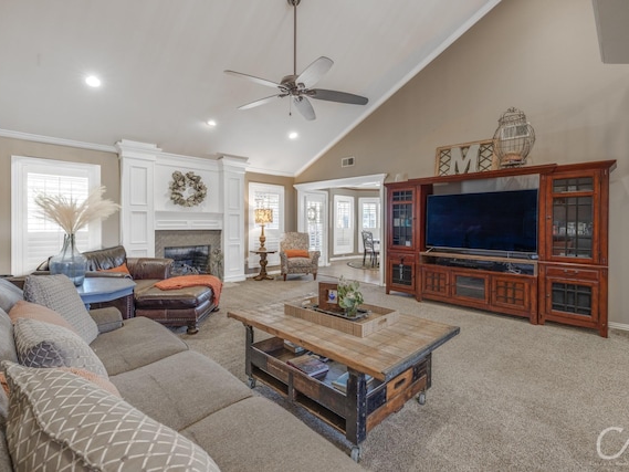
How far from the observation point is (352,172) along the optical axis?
6.63m

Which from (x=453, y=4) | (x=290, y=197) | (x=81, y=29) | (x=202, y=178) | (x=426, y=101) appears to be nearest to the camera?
(x=81, y=29)

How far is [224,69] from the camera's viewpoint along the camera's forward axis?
4383 mm

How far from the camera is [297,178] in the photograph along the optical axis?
25.7ft

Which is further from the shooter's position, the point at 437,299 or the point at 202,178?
the point at 202,178

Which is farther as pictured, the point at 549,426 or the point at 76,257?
the point at 76,257

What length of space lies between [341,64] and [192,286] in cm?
382

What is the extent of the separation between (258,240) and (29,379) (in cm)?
651

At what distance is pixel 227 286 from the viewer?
603cm

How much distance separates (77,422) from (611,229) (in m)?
5.06

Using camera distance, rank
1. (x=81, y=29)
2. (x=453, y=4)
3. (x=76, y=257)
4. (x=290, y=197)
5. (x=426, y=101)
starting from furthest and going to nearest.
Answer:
(x=290, y=197) → (x=426, y=101) → (x=453, y=4) → (x=81, y=29) → (x=76, y=257)

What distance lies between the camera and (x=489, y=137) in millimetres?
4655

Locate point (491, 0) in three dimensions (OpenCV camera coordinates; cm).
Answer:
(245, -326, 446)

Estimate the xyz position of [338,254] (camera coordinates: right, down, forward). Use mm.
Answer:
(742, 566, 9802)

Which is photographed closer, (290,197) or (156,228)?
(156,228)

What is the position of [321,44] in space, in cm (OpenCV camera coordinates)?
(9, -261, 443)

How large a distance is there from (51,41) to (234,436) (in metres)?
4.39

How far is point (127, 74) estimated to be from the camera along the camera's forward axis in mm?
4100

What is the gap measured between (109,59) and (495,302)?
5.59 meters

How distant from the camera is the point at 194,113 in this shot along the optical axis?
505cm

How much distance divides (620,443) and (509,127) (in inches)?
149

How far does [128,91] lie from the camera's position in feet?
14.3

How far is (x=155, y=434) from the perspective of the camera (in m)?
0.57
